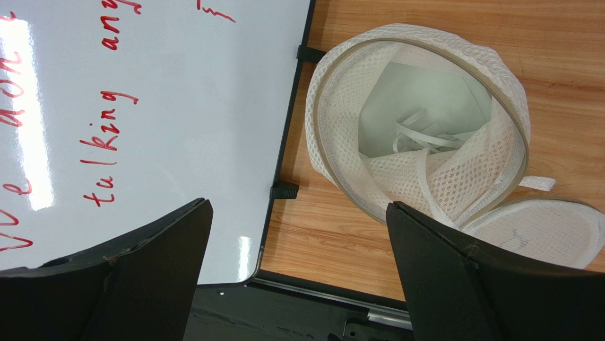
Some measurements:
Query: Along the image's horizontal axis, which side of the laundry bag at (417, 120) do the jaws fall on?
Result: left
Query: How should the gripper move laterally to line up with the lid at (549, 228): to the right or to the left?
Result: right
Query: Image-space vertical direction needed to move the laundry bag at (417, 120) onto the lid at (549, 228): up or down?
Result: down
